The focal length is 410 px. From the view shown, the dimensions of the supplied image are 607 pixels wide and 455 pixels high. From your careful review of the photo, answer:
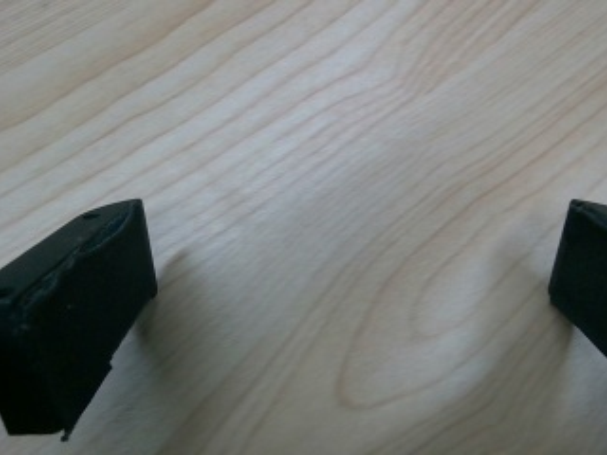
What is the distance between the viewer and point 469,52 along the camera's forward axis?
125 mm

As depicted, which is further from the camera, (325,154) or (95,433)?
(325,154)

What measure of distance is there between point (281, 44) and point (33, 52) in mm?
77

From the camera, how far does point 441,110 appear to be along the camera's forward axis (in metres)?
0.117

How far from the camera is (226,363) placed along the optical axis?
0.093 m

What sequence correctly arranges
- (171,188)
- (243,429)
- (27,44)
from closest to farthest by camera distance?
(243,429)
(171,188)
(27,44)

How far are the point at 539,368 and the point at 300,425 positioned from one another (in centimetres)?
5.4

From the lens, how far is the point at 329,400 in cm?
8.9

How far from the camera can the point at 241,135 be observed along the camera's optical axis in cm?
11.6

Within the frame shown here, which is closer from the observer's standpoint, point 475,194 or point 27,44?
point 475,194

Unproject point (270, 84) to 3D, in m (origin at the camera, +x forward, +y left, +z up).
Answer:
(0.123, 0.010, 0.043)

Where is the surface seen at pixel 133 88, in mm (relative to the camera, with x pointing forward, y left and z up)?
(124, 50, 41)

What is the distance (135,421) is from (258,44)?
0.109 metres

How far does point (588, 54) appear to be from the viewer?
124mm

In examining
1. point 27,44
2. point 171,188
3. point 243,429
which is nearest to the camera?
point 243,429

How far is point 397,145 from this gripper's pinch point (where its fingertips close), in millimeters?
27

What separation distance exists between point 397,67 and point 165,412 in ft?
0.365

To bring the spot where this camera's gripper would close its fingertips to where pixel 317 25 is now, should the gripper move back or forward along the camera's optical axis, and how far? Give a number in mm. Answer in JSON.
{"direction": "forward", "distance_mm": 20}

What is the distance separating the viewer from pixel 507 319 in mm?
94

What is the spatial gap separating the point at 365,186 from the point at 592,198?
6.0 cm

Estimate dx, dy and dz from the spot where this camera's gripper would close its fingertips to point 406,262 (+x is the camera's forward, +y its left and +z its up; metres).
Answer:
(-0.011, -0.010, -0.007)

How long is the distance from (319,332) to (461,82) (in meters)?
0.085

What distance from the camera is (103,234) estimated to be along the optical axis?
0.236 feet

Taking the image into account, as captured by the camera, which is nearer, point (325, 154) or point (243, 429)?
point (243, 429)

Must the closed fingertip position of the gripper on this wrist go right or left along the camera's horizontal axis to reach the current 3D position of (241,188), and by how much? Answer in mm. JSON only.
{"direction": "left", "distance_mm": 31}

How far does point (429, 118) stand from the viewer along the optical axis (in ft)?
0.381

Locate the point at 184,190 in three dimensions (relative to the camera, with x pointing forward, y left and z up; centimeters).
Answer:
(11.0, 3.1, 1.0)
